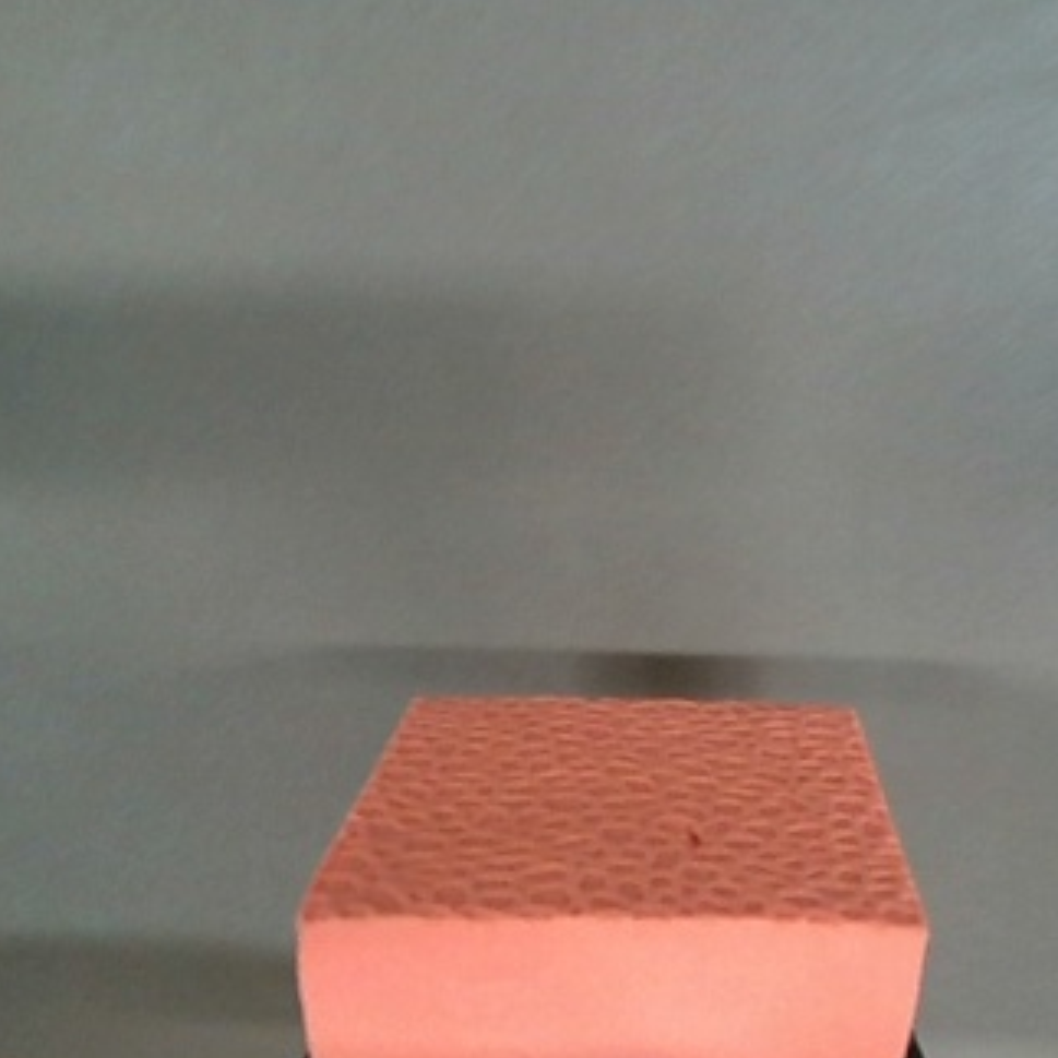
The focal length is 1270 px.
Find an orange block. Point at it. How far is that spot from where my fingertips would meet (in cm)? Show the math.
Where the fingertips would meet: at (622, 1036), depth ≈ 16.4 cm
Orange block: at (614, 931), depth ≈ 12.0 cm
Forward = object depth - fingertip depth = 12.0 - 16.4 = -4.4 cm
Right of the fingertips ≈ 0.2 cm
Down from the fingertips ≈ -2.6 cm
Total distance = √(forward² + right² + down²) = √((-4.4)² + 0.2² + (-2.6)²) = 5.1 cm
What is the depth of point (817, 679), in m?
0.212
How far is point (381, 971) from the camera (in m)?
0.120
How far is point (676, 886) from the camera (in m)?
0.126
